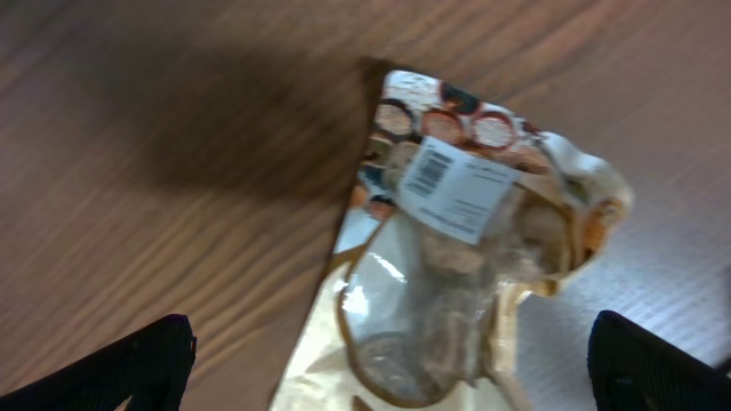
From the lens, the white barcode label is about 17.8 cm away.
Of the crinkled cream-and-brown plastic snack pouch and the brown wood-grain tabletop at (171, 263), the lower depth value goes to the crinkled cream-and-brown plastic snack pouch.
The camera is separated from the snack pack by 16.9 cm.
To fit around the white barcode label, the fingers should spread 4.9 cm.
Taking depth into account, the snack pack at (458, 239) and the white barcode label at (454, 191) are 2.4 cm apart.
